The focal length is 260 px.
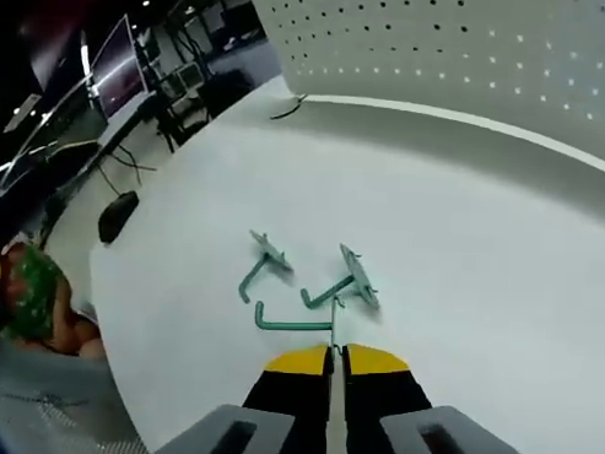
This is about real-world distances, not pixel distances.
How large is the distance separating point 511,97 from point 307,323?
0.255m

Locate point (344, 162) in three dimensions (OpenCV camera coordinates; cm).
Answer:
(3.8, -6.0, 23.5)

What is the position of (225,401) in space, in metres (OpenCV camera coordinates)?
(-0.054, 0.112, 0.135)

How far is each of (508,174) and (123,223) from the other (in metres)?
0.495

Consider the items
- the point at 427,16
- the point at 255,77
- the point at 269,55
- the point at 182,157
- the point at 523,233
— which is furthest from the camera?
the point at 255,77

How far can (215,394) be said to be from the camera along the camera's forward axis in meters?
0.140

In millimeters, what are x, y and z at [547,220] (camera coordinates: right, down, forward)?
(171, -4, 121)

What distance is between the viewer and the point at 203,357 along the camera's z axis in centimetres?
16.2

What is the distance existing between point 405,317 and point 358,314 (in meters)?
0.027

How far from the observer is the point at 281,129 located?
32.7 cm

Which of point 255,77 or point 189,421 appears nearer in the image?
point 189,421

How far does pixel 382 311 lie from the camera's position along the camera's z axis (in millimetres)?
140

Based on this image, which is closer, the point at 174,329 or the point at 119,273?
the point at 174,329

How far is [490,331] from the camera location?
0.105 meters

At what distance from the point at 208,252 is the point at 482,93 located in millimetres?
299

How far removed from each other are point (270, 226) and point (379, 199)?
92 mm

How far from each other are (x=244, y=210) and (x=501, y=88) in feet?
0.885

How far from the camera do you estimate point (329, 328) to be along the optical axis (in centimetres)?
14.5

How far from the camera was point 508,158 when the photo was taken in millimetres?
166

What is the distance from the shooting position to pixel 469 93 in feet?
0.615

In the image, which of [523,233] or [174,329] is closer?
[523,233]

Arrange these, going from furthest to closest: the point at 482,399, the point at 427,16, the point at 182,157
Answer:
the point at 182,157, the point at 427,16, the point at 482,399

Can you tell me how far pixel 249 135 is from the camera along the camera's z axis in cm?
35.3
